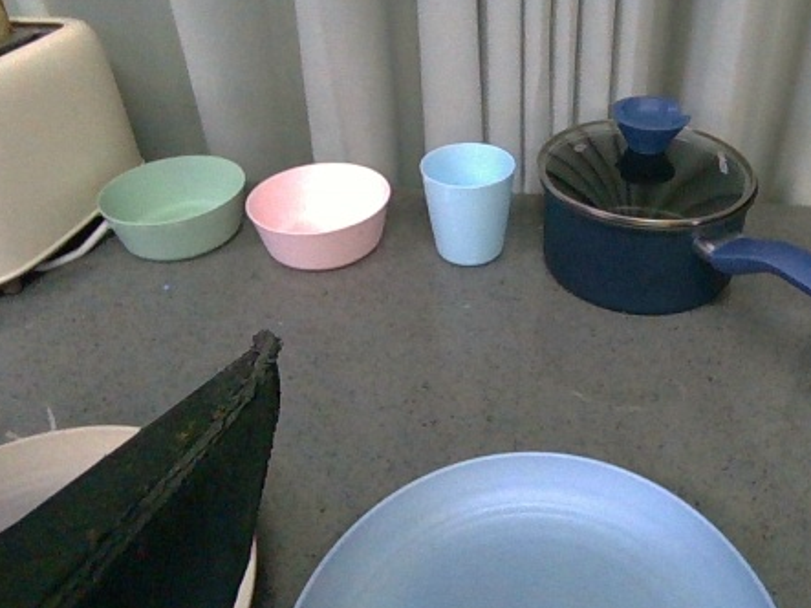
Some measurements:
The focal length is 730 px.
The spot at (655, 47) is 14.9 centimetres above the table.
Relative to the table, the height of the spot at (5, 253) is 3.7 centimetres.
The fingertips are 27.7 centimetres off the table.
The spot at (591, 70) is 13.3 centimetres above the table.
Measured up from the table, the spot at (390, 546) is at 1.9 centimetres.
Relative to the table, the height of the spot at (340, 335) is 0.0 centimetres.
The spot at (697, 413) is 0.0 centimetres above the table.
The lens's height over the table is 34.6 centimetres.
